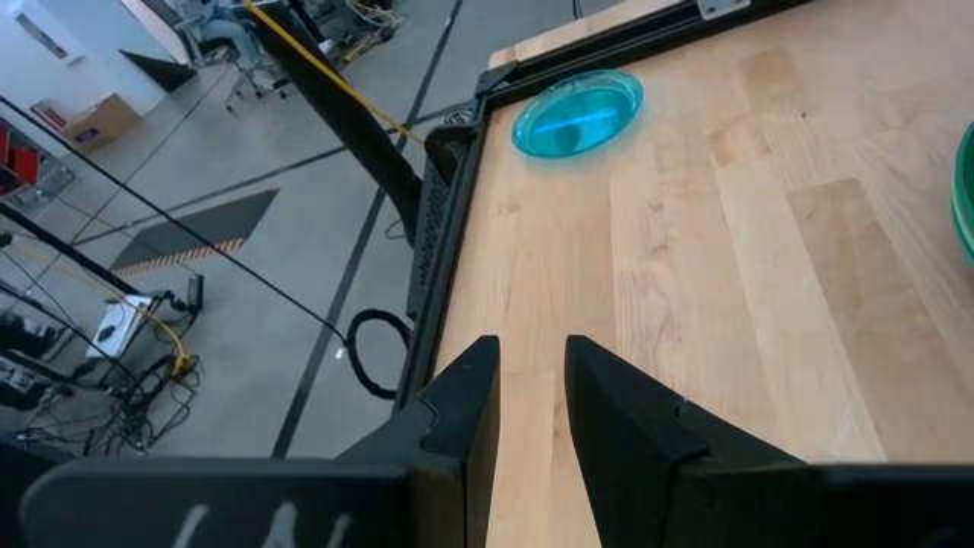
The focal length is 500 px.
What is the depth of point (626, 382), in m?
0.081
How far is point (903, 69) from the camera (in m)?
0.418
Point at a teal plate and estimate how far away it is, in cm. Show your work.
Pixel: (580, 113)
Endpoints: (516, 145), (639, 83)
Apparent size = √((639 - 516)² + (145 - 83)²) = 138 px
Actual size ≈ 15.6 cm
Distance from the camera = focal length · actual size / apparent size = 500 · 15.6 / 138 = 56.5 cm
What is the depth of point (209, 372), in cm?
224.2
